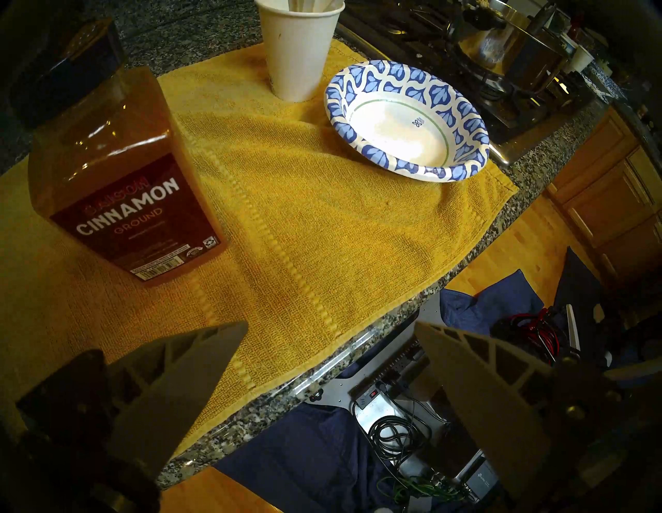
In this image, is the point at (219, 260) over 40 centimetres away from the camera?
no
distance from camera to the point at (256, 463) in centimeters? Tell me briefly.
That's 79.1 centimetres.
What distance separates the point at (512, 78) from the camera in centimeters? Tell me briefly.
Approximately 30.6 centimetres.
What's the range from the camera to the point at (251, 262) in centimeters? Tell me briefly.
About 20.4 centimetres from the camera.
